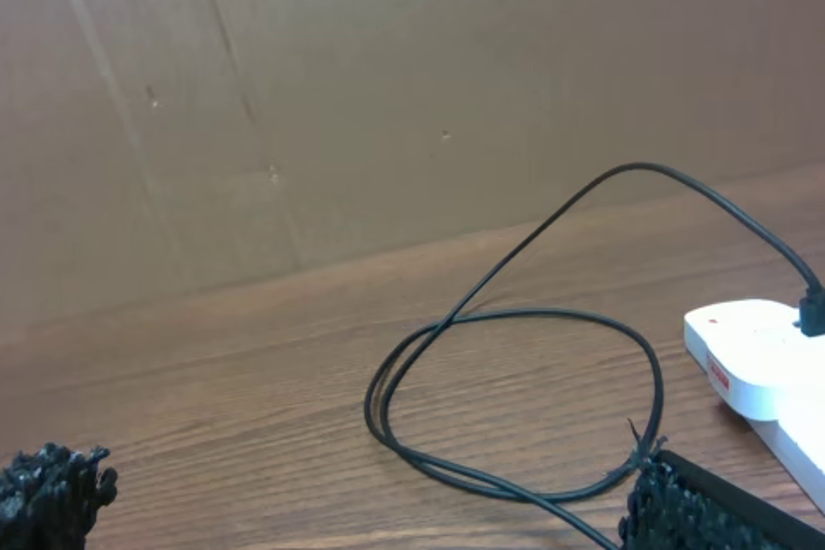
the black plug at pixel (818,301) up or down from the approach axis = down
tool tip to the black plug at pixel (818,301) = 0.271 metres
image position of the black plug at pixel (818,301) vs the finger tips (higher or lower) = higher
